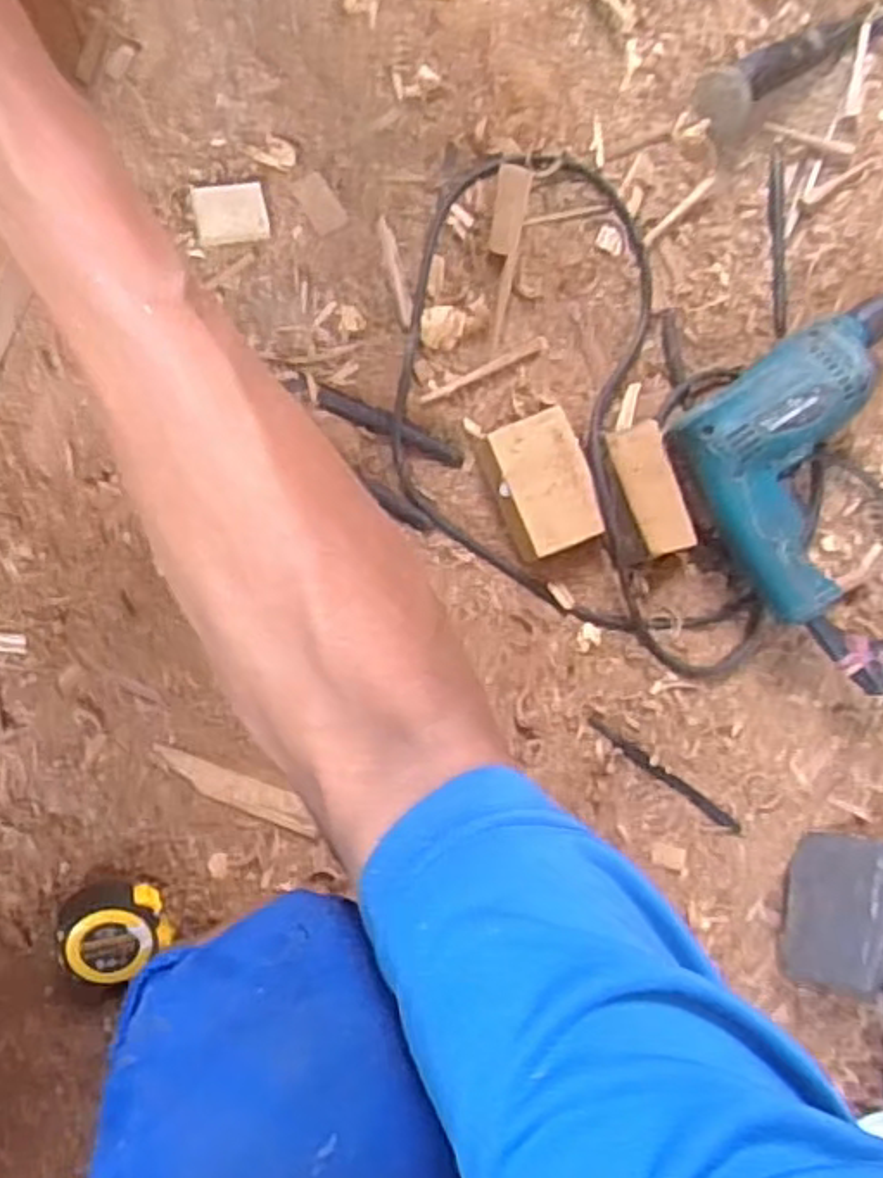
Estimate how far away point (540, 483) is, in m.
0.694
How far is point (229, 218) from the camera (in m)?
0.680
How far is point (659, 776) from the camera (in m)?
0.715
